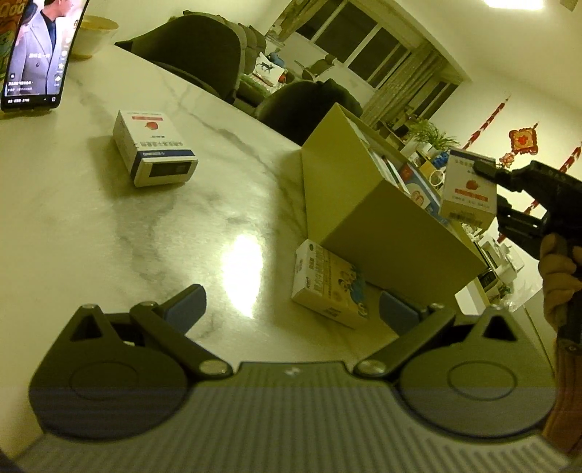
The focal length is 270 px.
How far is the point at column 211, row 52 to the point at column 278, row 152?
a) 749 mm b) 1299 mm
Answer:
a)
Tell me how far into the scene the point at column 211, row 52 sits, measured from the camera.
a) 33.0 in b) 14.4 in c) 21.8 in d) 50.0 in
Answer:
a)
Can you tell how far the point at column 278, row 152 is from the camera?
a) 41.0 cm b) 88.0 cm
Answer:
a)
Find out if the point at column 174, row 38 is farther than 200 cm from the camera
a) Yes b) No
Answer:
b)
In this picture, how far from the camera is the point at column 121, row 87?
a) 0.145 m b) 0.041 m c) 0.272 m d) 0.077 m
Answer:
c)
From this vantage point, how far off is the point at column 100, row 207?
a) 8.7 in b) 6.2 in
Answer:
b)
